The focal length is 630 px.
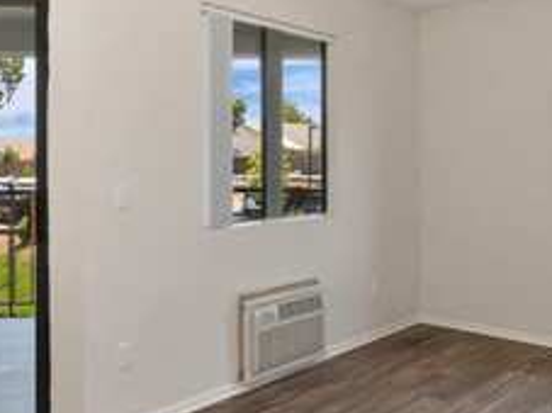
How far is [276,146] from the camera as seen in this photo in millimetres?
4088

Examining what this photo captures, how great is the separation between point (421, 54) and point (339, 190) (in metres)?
1.51

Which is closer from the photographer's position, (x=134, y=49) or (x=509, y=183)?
(x=134, y=49)

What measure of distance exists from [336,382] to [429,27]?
290 centimetres

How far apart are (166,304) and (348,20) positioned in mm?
2402

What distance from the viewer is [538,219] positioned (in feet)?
15.0

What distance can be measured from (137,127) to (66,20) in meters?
0.60

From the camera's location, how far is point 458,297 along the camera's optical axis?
5.02 meters

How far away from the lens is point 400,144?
494 centimetres

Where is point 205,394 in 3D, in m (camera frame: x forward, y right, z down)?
(3.52, -0.39, 1.02)

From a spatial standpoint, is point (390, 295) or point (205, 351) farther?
point (390, 295)

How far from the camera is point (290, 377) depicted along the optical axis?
3.96m

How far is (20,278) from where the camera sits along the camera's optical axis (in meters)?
3.05

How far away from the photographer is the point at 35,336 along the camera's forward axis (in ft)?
9.85

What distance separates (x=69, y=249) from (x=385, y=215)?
262 cm

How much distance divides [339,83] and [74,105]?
2.08 meters

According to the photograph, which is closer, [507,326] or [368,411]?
[368,411]

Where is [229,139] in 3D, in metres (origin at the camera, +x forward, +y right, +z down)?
(3.58, -0.27, -0.39)

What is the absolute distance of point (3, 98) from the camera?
2.96 meters

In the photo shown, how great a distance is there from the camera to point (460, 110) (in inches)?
193

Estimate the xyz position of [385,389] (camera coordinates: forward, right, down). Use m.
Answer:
(3.73, 0.63, 1.05)
